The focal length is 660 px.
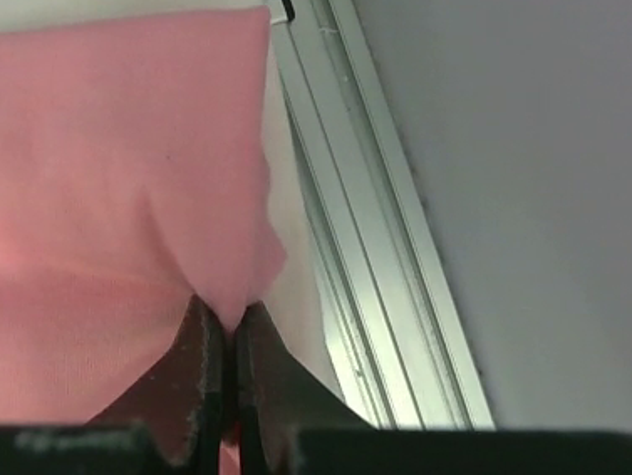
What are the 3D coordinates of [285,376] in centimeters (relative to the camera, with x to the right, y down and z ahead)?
(-0.5, 2.0, 9.7)

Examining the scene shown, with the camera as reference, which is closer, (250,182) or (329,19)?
(250,182)

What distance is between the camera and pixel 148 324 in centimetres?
15.1

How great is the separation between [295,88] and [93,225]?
0.474ft

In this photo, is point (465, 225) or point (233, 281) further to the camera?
point (465, 225)

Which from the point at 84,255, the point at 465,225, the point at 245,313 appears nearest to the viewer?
the point at 245,313

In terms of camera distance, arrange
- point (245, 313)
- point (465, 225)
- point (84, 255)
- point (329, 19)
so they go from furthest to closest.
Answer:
point (329, 19), point (465, 225), point (84, 255), point (245, 313)

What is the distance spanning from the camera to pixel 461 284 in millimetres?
276

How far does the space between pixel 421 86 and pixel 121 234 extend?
0.14 m

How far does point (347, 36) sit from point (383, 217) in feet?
0.25

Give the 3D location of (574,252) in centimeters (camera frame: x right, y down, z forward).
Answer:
(7.2, 0.4, 19.3)

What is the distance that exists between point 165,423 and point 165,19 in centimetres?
11.2

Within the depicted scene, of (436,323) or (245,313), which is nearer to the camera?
(245,313)

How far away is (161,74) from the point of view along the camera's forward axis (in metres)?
0.16

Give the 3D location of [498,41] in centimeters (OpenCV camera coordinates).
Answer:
(5.0, -5.5, 18.9)

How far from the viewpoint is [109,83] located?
157 mm

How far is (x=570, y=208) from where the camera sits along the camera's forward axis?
18.7 cm

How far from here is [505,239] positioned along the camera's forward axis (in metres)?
0.23

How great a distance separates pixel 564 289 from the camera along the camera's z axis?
0.20 meters

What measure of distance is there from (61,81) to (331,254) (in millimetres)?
148

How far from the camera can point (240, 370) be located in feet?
0.33

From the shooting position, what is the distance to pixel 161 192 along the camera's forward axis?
0.496 feet

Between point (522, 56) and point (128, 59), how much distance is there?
0.10 metres
